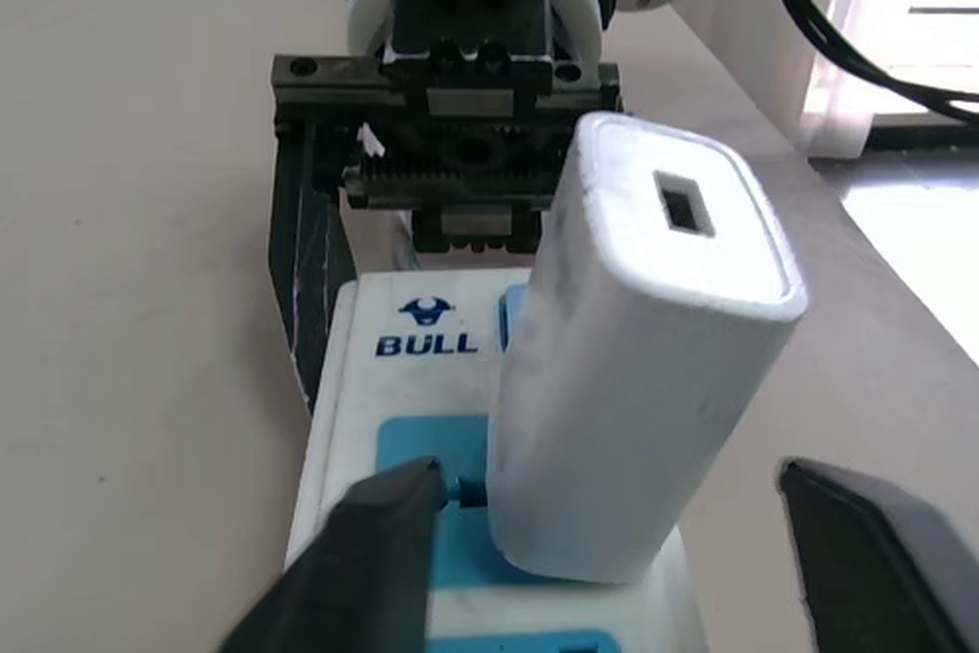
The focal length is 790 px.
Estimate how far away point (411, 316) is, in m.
0.15
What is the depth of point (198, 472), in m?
0.17
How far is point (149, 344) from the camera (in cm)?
19.7
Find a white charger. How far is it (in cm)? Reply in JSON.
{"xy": [664, 304], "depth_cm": 7.5}
